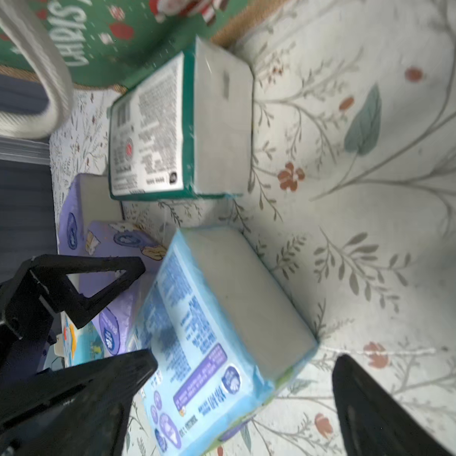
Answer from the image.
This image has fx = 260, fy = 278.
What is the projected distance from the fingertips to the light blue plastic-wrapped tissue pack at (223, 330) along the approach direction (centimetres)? 2.7 cm
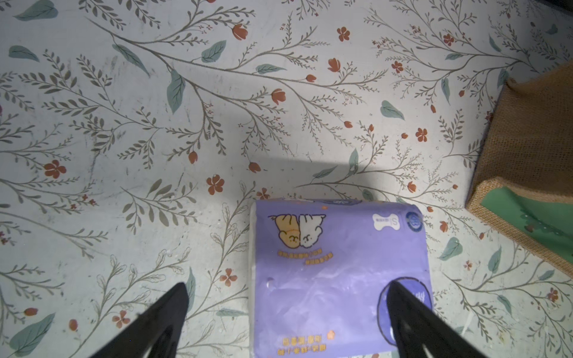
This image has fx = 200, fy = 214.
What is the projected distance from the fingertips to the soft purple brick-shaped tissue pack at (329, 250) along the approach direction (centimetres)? 4.0 cm
